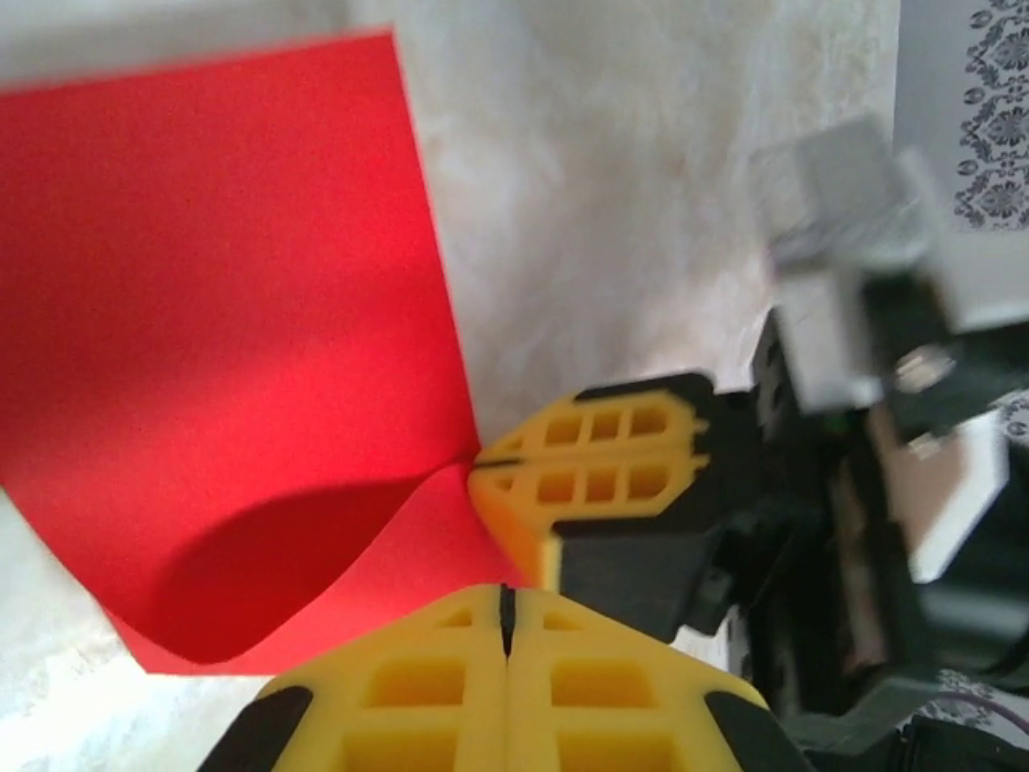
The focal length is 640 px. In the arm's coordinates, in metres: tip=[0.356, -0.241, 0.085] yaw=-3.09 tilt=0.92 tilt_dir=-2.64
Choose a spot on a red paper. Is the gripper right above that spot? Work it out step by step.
Red paper: pixel (237, 410)
Going straight down, the gripper lands at: (267, 526)
Error right in the picture ≈ -0.007 m
Error up in the picture ≈ 0.026 m
Picture right, in the arm's axes = (cos(yaw), sin(yaw)) = (cos(-3.09), sin(-3.09)) = (-0.999, -0.052)
Picture up, in the arm's axes = (-sin(yaw), cos(yaw)) = (0.052, -0.999)
Move = error right × picture right + error up × picture up = -0.007 × (-0.999, -0.052) + 0.026 × (0.052, -0.999) = (0.008, -0.026) m
Goal = tip + move = (0.356, -0.241) + (0.008, -0.026) = (0.364, -0.267) m
Distance to move = √(0.008² + (-0.026)²) = 0.027 m
Lined up (within 0.02 m)? 0.027 ≥ 0.02, so no
